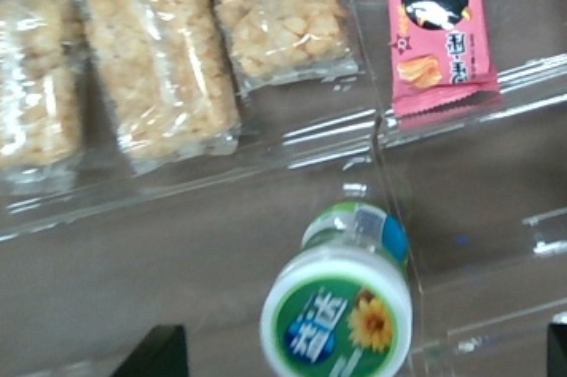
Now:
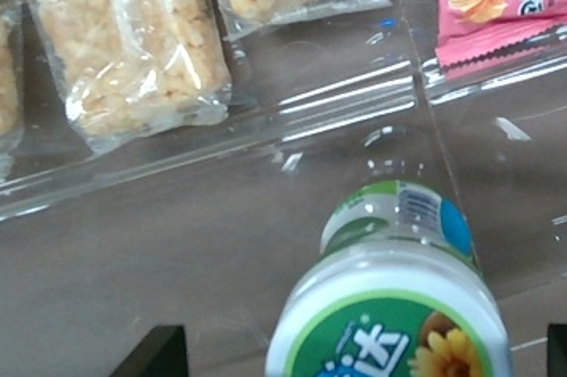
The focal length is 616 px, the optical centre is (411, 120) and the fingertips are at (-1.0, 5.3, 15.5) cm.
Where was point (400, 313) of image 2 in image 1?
[343, 288]
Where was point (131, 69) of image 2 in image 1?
[167, 112]
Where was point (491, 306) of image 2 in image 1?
[400, 285]
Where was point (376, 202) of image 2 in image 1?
[341, 217]
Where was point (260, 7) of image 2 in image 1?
[263, 70]
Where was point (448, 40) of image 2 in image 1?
[401, 98]
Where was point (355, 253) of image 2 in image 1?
[320, 251]
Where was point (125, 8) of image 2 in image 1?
[164, 67]
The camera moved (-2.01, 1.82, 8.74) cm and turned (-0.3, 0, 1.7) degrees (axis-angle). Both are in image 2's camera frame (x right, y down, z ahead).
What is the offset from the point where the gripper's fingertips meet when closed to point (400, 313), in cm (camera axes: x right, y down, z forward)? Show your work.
Match in image 1: (343, 288)
Lens distortion: small
With the camera's turn undone = (343, 288) rotated by (0.3, 0, -1.7) degrees = (348, 286)
Shift in x = 348 − 400 = -52 px
Pixels from centre = 348 − 411 = -63 px
Depth = (focal length × move right − pixels from centre × move ahead) ÷ shift = (616 × (-2.01) − (-63) × 8.74) ÷ (-52) = (-1238.16 − (-550.62)) ÷ (-52) = -687.54 ÷ (-52) = 13.2 cm
Right of the camera = (x − centre x) × depth ÷ focal length = (400 − 411) × 13.2 ÷ 616 = -0.2 cm
Down from the camera = (y − centre y) × depth ÷ focal length = (313 − 120) × 13.2 ÷ 616 = 4.1 cm
Offset = (right, down, depth) − fingertips = (-0.2, 4.1, 13.2) − (-1.0, 5.3, 15.5) = (0.8, -1.2, -2.3) cm
Would closing now pinch that exact spot? maybe
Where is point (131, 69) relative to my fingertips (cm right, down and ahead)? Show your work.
Match in image 1: (167, 112)
Lens distortion: small
With the camera's turn undone = (167, 112) rotated by (0.3, 0, -1.7) degrees = (167, 116)
Shift in y = 116 − 69 = 47 px
Pixels from centre = 116 − 120 = -4 px
Depth = (focal length × move down − pixels from centre × move ahead) ÷ shift = (616 × 1.82 − (-4) × 8.74) ÷ 47 = (1121.12 − (-34.96)) ÷ 47 = 1156.08 ÷ 47 = 24.6 cm
Right of the camera = (x − centre x) × depth ÷ focal length = (131 − 411) × 24.6 ÷ 616 = -11.2 cm
Down from the camera = (y − centre y) × depth ÷ focal length = (69 − 120) × 24.6 ÷ 616 = -2.0 cm
Offset = (right, down, depth) − fingertips = (-11.2, -2.0, 24.6) − (-1.0, 5.3, 15.5) = (-10.2, -7.3, 9.1) cm
Would closing now pinch that exact spot? no
